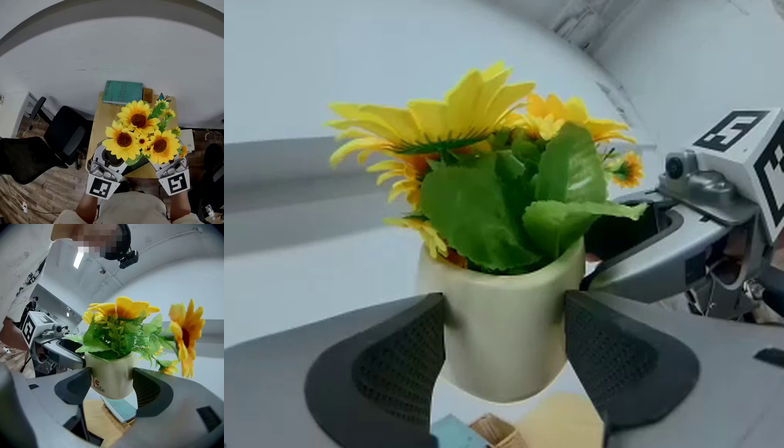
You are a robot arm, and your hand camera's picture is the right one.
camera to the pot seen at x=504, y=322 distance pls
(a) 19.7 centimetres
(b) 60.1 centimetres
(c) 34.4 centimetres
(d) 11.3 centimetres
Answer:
d
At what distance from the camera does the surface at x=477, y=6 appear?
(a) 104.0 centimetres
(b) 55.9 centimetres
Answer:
a
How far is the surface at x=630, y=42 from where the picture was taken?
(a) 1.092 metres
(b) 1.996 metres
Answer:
b
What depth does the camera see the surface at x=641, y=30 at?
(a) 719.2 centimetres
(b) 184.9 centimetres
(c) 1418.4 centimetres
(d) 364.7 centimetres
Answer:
b
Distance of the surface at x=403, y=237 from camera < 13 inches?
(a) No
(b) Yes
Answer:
a
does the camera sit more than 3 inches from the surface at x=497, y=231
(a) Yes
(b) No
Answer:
a
